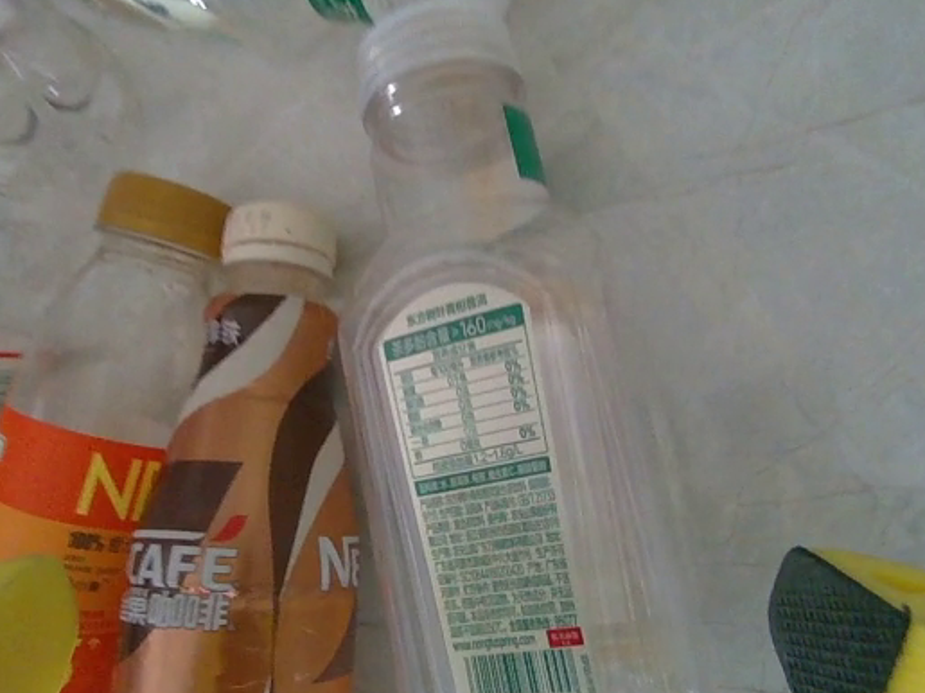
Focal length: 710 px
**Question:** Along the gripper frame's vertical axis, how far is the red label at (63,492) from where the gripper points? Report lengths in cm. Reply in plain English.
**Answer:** The TCP, moving up or down in the tool frame to center on the red label at (63,492), needs to go 4.7 cm down.

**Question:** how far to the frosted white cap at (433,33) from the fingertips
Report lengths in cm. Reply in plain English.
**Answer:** The gap from the gripper tips to the frosted white cap at (433,33) is around 12.1 cm.

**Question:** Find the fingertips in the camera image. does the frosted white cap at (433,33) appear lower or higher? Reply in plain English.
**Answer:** In the camera image, the frosted white cap at (433,33) appears higher than the fingertips.

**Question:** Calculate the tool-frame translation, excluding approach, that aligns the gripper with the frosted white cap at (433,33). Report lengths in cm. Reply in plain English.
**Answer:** The alignment correction needed for the frosted white cap at (433,33) in the gripper's frame is 0.3 cm right and 6.1 cm up.

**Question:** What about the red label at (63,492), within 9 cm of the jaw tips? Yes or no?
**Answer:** no

